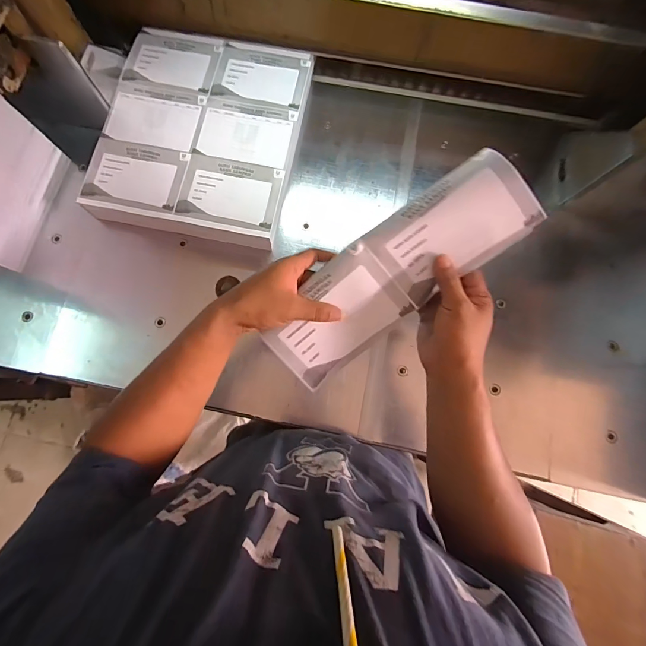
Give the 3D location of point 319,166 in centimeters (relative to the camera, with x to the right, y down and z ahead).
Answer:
(-0.8, -27.2, 58.4)

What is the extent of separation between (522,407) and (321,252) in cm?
42.5

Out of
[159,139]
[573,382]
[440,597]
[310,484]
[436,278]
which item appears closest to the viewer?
[440,597]

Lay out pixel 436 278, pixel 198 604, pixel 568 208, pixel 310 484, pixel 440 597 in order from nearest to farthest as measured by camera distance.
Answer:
pixel 198 604, pixel 440 597, pixel 310 484, pixel 436 278, pixel 568 208

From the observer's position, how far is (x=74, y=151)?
1.764ft

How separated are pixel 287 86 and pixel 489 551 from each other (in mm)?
675

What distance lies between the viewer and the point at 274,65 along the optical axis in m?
0.56

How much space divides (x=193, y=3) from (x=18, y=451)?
154.3 centimetres

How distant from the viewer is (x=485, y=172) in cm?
34.0

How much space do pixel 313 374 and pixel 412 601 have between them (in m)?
0.22

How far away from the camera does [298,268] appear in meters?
0.38

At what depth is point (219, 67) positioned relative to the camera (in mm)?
549

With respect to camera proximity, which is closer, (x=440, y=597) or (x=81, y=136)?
(x=440, y=597)

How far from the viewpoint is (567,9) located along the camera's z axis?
45.4 centimetres

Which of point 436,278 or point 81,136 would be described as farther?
point 81,136

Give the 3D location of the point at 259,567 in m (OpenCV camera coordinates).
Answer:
(-0.042, 0.154, 0.227)

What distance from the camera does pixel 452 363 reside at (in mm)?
367

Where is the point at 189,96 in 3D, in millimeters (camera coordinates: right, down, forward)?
(-224, -377, 540)

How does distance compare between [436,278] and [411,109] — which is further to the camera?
[411,109]

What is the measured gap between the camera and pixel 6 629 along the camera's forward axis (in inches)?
7.13

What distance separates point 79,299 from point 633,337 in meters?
0.96

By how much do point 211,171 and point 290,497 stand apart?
467mm

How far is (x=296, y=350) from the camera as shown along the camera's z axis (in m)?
0.40
